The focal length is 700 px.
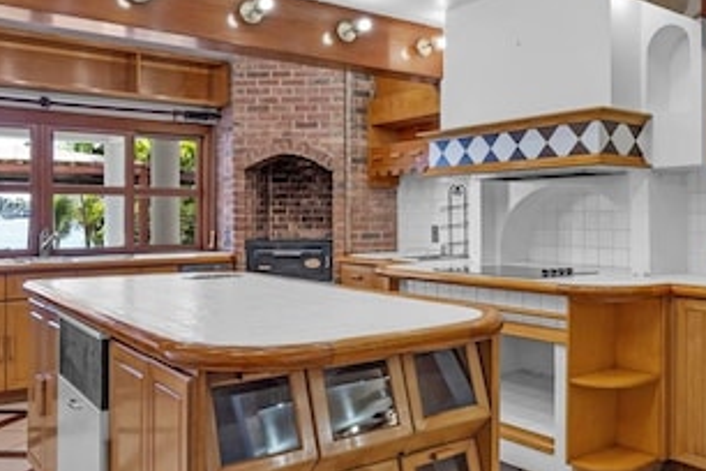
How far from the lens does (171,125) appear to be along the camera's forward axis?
6102mm

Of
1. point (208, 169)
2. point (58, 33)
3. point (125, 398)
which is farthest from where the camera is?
point (208, 169)

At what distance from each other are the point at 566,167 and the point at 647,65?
69cm

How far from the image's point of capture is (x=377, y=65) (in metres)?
4.50

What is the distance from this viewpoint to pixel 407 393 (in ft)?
6.83

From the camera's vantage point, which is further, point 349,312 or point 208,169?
point 208,169

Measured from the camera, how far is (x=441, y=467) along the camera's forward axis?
2204 millimetres

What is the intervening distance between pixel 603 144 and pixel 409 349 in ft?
5.82

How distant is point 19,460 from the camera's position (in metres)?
3.83

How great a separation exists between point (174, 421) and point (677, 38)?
2994mm

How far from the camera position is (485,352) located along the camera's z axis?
2.25m

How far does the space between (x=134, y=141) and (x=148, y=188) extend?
0.39 meters

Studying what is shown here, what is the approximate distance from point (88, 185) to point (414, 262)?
288 centimetres

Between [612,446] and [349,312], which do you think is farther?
[612,446]

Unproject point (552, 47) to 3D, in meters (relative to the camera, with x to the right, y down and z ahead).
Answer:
(1.07, -1.00, 3.59)

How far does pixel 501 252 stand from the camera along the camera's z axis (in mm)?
4131

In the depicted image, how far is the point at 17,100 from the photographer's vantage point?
5527mm

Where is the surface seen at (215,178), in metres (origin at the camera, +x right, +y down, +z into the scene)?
(-1.13, -0.50, 6.28)

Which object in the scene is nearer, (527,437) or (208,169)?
(527,437)

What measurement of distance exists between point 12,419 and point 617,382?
3.56 metres

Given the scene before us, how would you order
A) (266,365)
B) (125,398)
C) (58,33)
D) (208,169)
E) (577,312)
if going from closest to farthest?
(266,365)
(125,398)
(577,312)
(58,33)
(208,169)

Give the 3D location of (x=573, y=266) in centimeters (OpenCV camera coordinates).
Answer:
(128, 18, 393)

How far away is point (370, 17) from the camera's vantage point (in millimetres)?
4393
